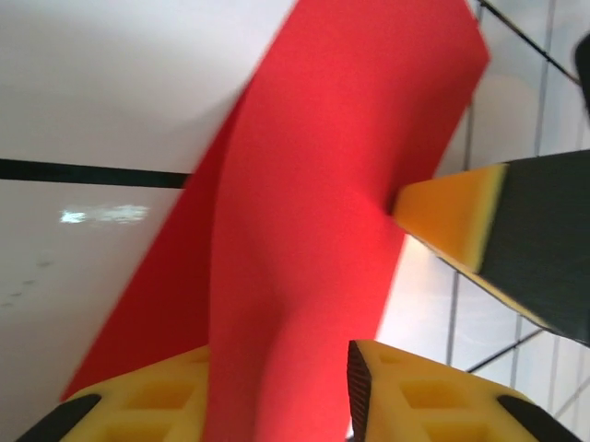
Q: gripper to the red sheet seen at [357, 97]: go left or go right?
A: right
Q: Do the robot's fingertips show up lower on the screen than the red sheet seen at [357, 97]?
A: yes
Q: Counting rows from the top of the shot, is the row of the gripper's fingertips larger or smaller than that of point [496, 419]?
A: smaller
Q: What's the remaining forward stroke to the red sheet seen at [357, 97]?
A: 6.8 cm
